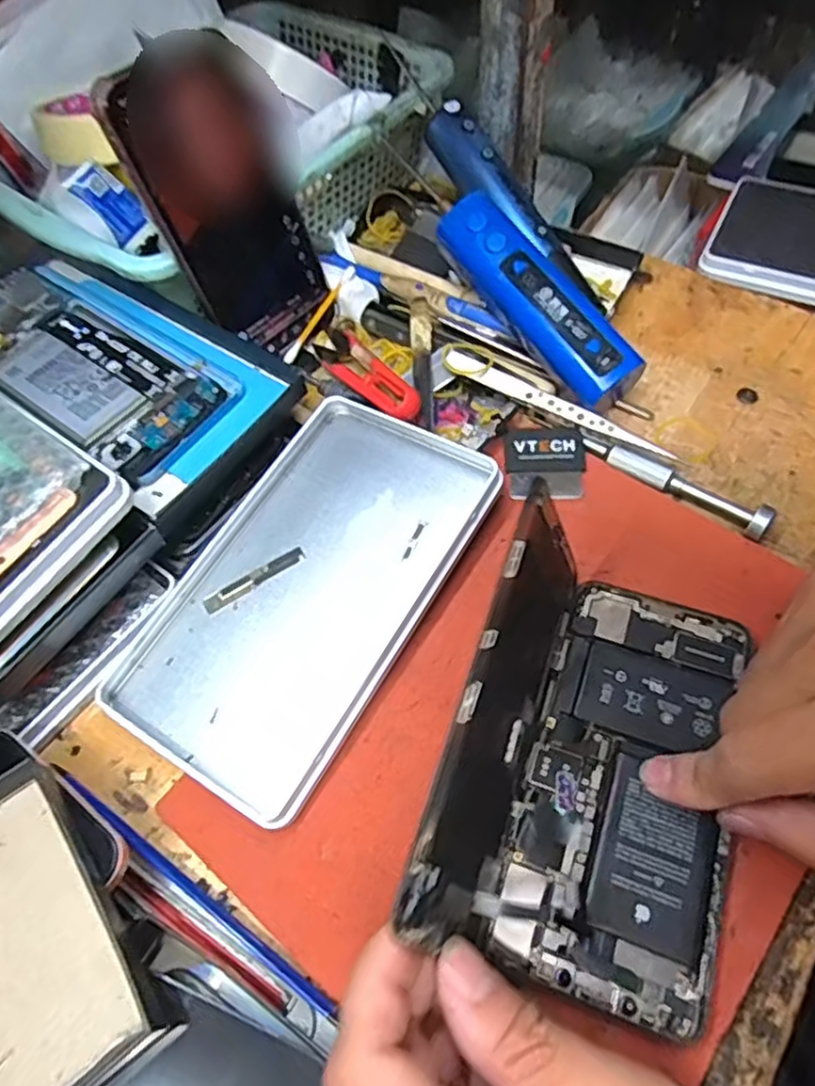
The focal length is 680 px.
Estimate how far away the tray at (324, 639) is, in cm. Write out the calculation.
Opposite edges: (413, 429), (183, 773)
True size across the view ~ 18.6 cm
Size in pixels = sqrt((413 - 183)**2 + (773 - 429)**2) = 414 px
Distance from the camera = focal length * true size / size in pixels = 680 * 18.6 / 414 = 30.6 cm
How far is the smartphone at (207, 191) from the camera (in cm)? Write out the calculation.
Opposite edges: (135, 34), (304, 330)
True size across the view ~ 17.2 cm
Size in pixels = sqrt((304 - 135)**2 + (330 - 34)**2) = 341 px
Distance from the camera = focal length * true size / size in pixels = 680 * 17.2 / 341 = 34.3 cm
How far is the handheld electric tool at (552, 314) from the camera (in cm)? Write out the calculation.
Opposite edges: (449, 210), (626, 395)
True size across the view ~ 13.5 cm
Size in pixels = sqrt((626 - 449)**2 + (395 - 210)**2) = 256 px
Distance from the camera = focal length * true size / size in pixels = 680 * 13.5 / 256 = 35.9 cm
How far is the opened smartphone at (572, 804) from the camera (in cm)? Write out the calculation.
Opposite edges: (547, 488), (401, 940)
True size across the view ~ 16.2 cm
Size in pixels = sqrt((547 - 401)**2 + (940 - 488)**2) = 475 px
Distance from the camera = focal length * true size / size in pixels = 680 * 16.2 / 475 = 23.2 cm
